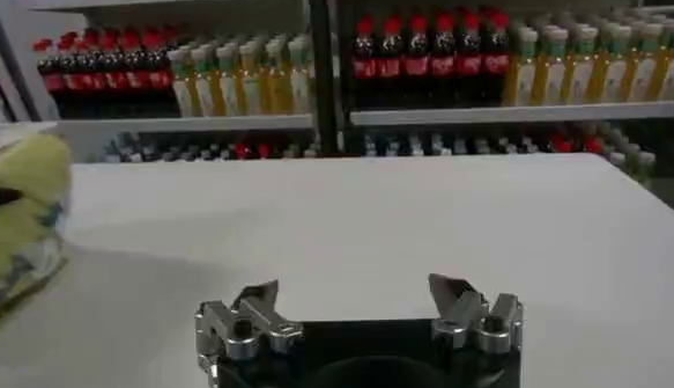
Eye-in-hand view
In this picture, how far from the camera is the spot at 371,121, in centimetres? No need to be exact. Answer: 109 cm
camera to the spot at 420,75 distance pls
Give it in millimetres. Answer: 1065 mm
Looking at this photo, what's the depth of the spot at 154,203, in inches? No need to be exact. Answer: 22 in
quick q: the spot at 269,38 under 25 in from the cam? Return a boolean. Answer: False
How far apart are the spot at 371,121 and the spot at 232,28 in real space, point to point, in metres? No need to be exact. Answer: 0.65 m
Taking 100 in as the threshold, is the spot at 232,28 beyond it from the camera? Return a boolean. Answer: False
